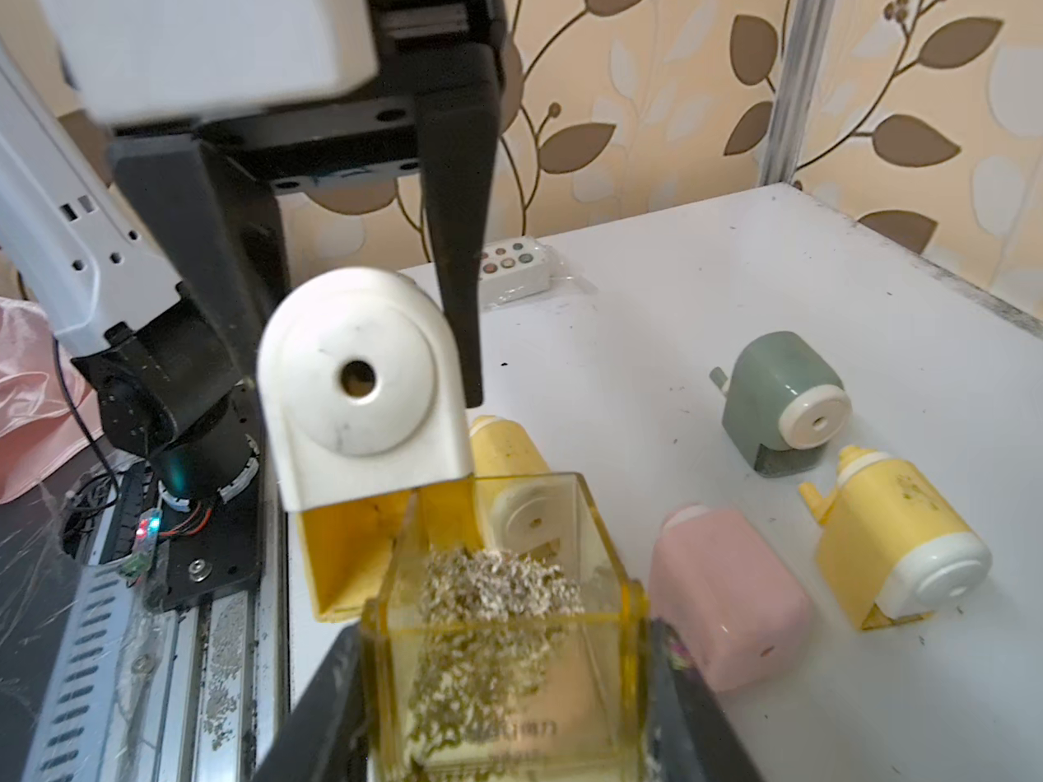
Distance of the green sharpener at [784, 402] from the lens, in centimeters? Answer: about 36.7 centimeters
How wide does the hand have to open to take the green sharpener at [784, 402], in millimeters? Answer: about 87 millimeters
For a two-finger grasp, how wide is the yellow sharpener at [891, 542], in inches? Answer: about 3.3 inches
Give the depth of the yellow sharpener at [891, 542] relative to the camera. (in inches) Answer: about 11.5 inches
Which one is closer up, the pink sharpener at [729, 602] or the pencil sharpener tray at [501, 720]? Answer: the pencil sharpener tray
